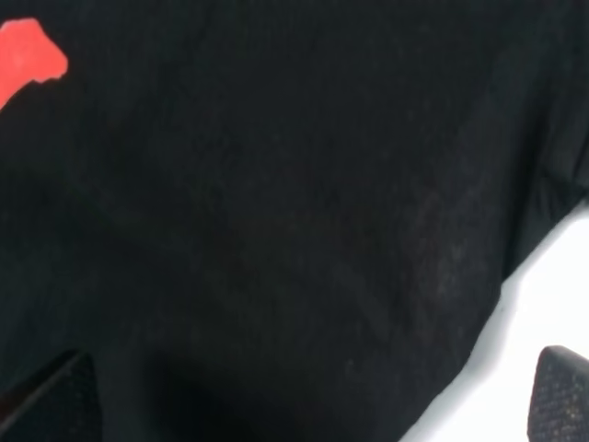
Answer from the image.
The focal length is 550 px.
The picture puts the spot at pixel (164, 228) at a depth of 12.8 centimeters.
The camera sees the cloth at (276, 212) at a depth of 12.4 centimeters.
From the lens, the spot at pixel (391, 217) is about 12.3 centimeters away.
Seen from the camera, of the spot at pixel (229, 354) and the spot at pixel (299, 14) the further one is the spot at pixel (229, 354).
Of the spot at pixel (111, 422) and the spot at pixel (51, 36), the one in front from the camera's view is the spot at pixel (51, 36).
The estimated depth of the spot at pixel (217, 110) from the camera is 11.9 centimeters.
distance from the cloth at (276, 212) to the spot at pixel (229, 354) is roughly 3.7 centimeters
